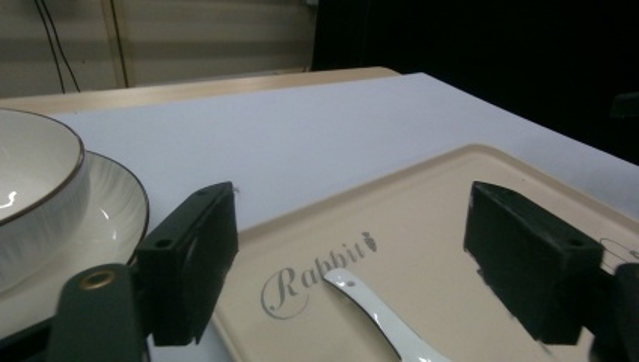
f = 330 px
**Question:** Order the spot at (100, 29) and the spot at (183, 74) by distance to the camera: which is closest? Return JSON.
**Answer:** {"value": "spot at (100, 29)"}

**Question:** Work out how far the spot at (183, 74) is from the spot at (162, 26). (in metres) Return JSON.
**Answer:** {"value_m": 0.208}

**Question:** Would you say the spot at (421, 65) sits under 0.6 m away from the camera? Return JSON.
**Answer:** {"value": false}

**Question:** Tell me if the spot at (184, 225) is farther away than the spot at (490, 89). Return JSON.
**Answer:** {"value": false}

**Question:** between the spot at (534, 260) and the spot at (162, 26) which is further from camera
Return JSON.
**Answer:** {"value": "spot at (162, 26)"}

